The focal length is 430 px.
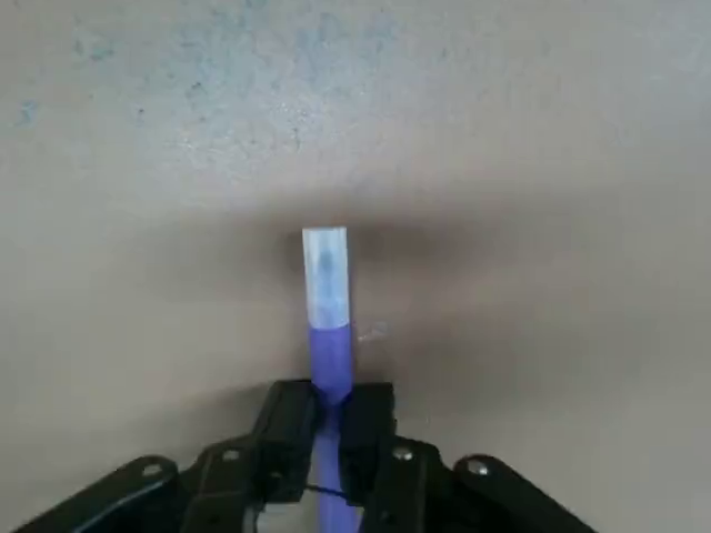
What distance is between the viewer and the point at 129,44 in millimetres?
142

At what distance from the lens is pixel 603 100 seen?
5.95 inches

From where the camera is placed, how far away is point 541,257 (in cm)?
16.1

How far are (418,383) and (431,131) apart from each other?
0.095 meters

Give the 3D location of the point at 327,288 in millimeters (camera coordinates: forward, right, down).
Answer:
(139, -10, 6)

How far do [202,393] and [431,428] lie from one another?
9.1cm

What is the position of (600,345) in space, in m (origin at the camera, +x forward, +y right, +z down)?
(0.169, 0.096, 0.030)

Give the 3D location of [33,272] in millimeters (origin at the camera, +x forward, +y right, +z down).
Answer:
(155, -118, 1)

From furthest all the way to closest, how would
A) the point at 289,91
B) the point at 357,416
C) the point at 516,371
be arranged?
the point at 516,371
the point at 289,91
the point at 357,416

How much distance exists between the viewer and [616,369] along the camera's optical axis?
0.171 meters

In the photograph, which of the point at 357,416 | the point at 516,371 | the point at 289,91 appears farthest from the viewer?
the point at 516,371

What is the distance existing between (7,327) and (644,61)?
250mm

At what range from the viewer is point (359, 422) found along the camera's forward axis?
0.123 metres

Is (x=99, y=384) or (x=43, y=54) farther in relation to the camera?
(x=99, y=384)

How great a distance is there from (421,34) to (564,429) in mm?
162

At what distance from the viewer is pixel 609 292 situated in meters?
0.165

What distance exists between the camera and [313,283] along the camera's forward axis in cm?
14.0

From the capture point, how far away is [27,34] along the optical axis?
0.140m

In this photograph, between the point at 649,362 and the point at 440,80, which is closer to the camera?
the point at 440,80

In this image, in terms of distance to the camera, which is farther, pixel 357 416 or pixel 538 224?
pixel 538 224

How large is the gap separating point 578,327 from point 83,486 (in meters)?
0.207

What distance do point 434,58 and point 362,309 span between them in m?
0.092

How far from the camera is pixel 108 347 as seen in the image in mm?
161
